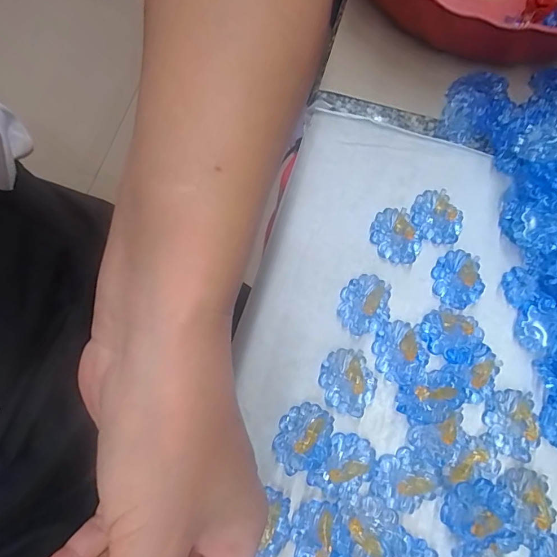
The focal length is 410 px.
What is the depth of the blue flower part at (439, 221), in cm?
26.3
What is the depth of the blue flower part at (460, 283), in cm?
25.2
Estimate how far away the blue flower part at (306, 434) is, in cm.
22.2
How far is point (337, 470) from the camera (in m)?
0.212
